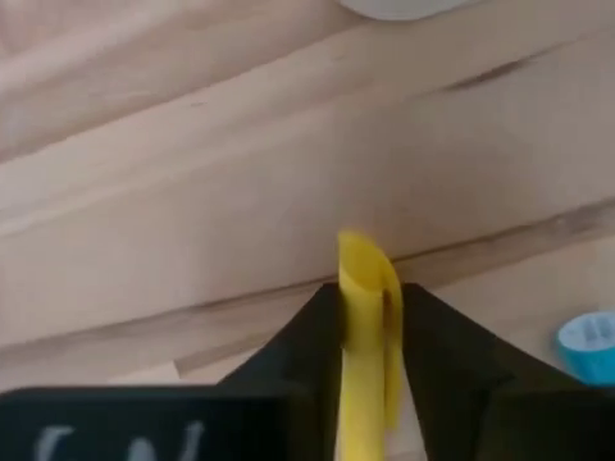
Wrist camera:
**Question:** What distance is the yellow marker located at (x=364, y=301) from the camera at?
A. 0.05m
B. 0.19m
C. 0.09m
**Answer:** C. 0.09m

**Question:** What distance is the spot at (x=436, y=222) from the camera at?
A. 0.10m
B. 0.17m
C. 0.31m
**Answer:** A. 0.10m

**Question:** What distance is the spot at (x=313, y=284) from the camera at?
A. 0.05m
B. 0.11m
**Answer:** B. 0.11m

**Question:** What distance is the spot at (x=426, y=204) from the camera at?
A. 0.10m
B. 0.06m
**Answer:** A. 0.10m

**Question:** What distance is the spot at (x=459, y=91) from the camera at?
A. 0.09m
B. 0.06m
C. 0.04m
D. 0.14m
**Answer:** A. 0.09m

**Question:** What distance is the spot at (x=378, y=305) from the camera at?
A. 0.02m
B. 0.04m
C. 0.10m
**Answer:** C. 0.10m

